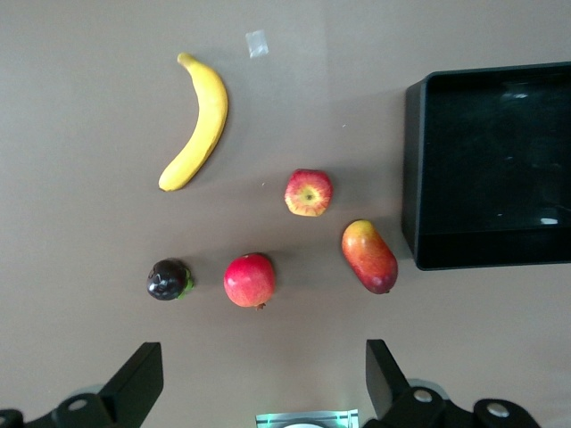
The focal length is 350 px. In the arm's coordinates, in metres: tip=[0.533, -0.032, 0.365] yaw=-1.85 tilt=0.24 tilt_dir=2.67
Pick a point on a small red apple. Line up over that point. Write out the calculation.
Small red apple: pixel (310, 187)
Going straight down, the gripper lands at: (290, 189)
Gap right in the image ≈ 0.025 m
Gap up in the image ≈ 0.003 m
Image right, in the arm's axes = (cos(yaw), sin(yaw)) = (cos(-1.85), sin(-1.85)) = (-0.276, -0.961)
Image up, in the arm's axes = (-sin(yaw), cos(yaw)) = (0.961, -0.276)
Move = gap right × image right + gap up × image up = 0.025 × (-0.276, -0.961) + 0.003 × (0.961, -0.276) = (-0.004, -0.025) m
Goal = tip + move = (0.533, -0.032) + (-0.004, -0.025) = (0.529, -0.057) m
Distance to move = √((-0.004)² + (-0.025)²) = 0.025 m
Lined up already (within 0.02 m)? 0.025 ≥ 0.02, so no
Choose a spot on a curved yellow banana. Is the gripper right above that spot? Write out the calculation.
Curved yellow banana: pixel (185, 165)
Going straight down, the gripper lands at: (290, 189)
Gap right in the image ≈ -0.146 m
Gap up in the image ≈ 0.031 m
Image right, in the arm's axes = (cos(yaw), sin(yaw)) = (cos(-1.85), sin(-1.85)) = (-0.276, -0.961)
Image up, in the arm's axes = (-sin(yaw), cos(yaw)) = (0.961, -0.276)
Move = gap right × image right + gap up × image up = -0.146 × (-0.276, -0.961) + 0.031 × (0.961, -0.276) = (0.070, 0.132) m
Goal = tip + move = (0.533, -0.032) + (0.070, 0.132) = (0.603, 0.100) m
Distance to move = √(0.070² + 0.132²) = 0.149 m
Lined up (within 0.02 m)? 0.149 ≥ 0.02, so no
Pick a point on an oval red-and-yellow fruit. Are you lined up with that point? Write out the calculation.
Oval red-and-yellow fruit: pixel (368, 253)
Going straight down, the gripper lands at: (290, 189)
Gap right in the image ≈ 0.109 m
Gap up in the image ≈ -0.098 m
Image right, in the arm's axes = (cos(yaw), sin(yaw)) = (cos(-1.85), sin(-1.85)) = (-0.276, -0.961)
Image up, in the arm's axes = (-sin(yaw), cos(yaw)) = (0.961, -0.276)
Move = gap right × image right + gap up × image up = 0.109 × (-0.276, -0.961) + (-0.098) × (0.961, -0.276) = (-0.124, -0.078) m
Goal = tip + move = (0.533, -0.032) + (-0.124, -0.078) = (0.409, -0.110) m
Distance to move = √((-0.124)² + (-0.078)²) = 0.146 m
Lined up (within 0.02 m)? 0.146 ≥ 0.02, so no
